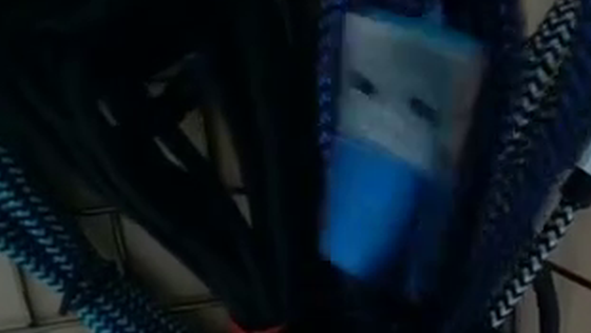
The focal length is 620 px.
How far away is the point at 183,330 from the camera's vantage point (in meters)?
0.142

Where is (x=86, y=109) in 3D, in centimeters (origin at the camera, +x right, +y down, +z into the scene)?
(-3.4, -0.9, 10.4)

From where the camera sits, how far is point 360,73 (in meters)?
0.079

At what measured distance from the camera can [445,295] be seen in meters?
0.081

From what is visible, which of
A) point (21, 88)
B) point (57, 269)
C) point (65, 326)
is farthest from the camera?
point (65, 326)

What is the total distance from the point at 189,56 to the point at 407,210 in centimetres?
5.3

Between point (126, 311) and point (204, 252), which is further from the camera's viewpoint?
point (126, 311)

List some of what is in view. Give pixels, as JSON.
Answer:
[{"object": "blue cable", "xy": [430, 151]}]

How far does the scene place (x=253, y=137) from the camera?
106 mm

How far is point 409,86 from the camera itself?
0.077m

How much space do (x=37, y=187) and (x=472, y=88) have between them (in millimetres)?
93

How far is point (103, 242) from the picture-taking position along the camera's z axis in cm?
14.7

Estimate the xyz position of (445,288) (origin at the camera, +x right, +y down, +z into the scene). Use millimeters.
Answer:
(20, 16, 81)

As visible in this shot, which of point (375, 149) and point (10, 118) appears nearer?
point (375, 149)

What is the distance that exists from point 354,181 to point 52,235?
0.250 ft

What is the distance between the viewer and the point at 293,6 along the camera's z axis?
0.114m

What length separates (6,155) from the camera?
4.91 inches
